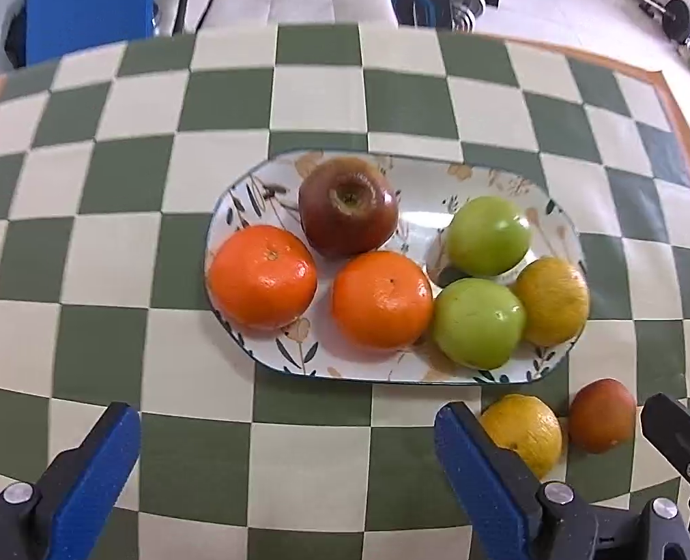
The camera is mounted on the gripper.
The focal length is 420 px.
* **patterned oval plate (x, y):** x=425, y=175
